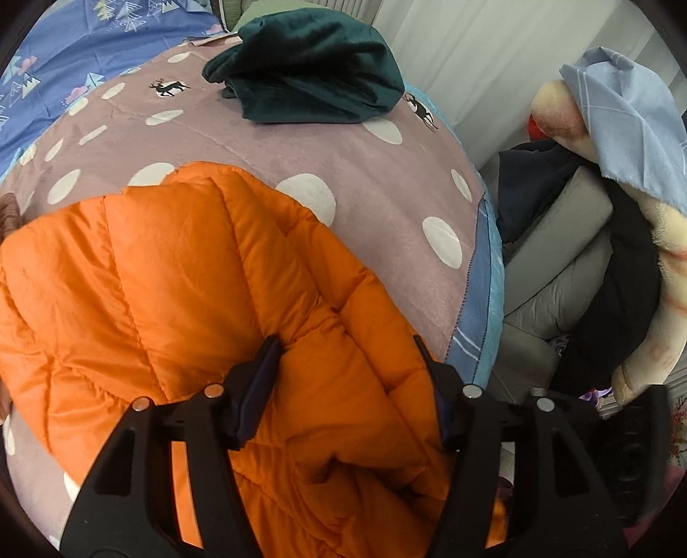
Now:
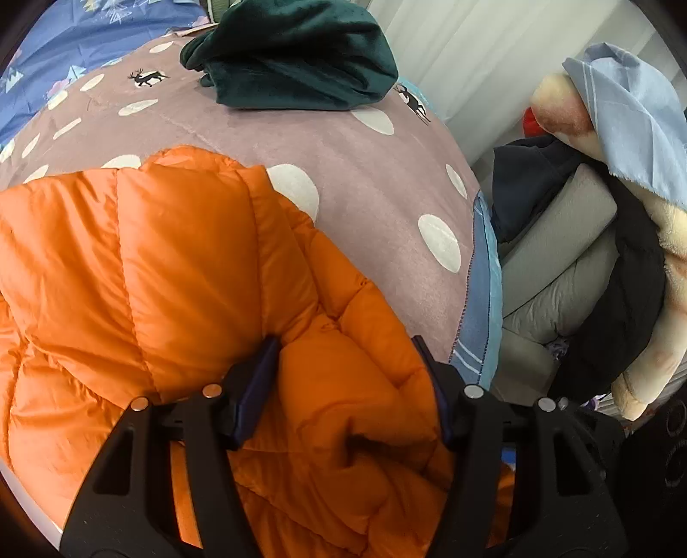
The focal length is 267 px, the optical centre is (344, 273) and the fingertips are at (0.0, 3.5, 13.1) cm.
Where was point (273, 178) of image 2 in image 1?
[295, 186]
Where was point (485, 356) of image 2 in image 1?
[484, 344]
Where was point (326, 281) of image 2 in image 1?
[327, 274]
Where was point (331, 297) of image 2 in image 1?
[332, 289]
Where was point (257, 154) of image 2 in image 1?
[281, 165]
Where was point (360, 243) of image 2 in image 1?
[370, 243]
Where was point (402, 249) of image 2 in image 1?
[407, 247]
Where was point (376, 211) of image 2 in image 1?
[385, 215]
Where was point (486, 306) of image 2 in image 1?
[485, 299]
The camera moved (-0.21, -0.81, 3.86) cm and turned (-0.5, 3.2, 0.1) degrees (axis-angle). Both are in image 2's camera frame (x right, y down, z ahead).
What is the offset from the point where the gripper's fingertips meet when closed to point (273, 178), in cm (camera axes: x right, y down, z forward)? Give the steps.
Same point in image 1: (295, 186)
Lens distortion: small
With the camera's turn undone = (295, 186) rotated by (0.5, -3.2, -0.1) degrees = (279, 182)
Shift in x = 279 − 273 = 6 px, too small to triangulate
Depth by eye ≈ 21.9 cm
Right of the camera ≈ -6.3 cm
Down from the camera ≈ -8.4 cm
Offset = (right, down, depth) − fingertips = (-6.3, -8.4, 21.9) − (0.0, 3.5, 13.1) = (-6.3, -11.9, 8.8) cm
Would closing now pinch that exact spot? no
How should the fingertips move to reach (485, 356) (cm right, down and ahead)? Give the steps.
Same point in image 1: (484, 344)
Lens distortion: large, but it has little effect on this depth
With the camera's turn undone = (484, 344) rotated by (0.5, -3.2, -0.1) degrees = (465, 339)
Shift in x = 465 − 485 = -20 px
Pixels from centre = 465 − 344 = 121 px
Depth = (focal length × move right − pixels from centre × move ahead) / shift = (267 × (-0.21) − 121 × 3.86) / (-20) = (-56.07 − 467.06) / (-20) = -523.13 / (-20) = 26.2 cm
Right of the camera ≈ 16.1 cm
Down from the camera ≈ 9.4 cm
Offset = (right, down, depth) − fingertips = (16.1, 9.4, 26.2) − (0.0, 3.5, 13.1) = (16.1, 5.9, 13.1) cm
Would closing now pinch that exact spot? no
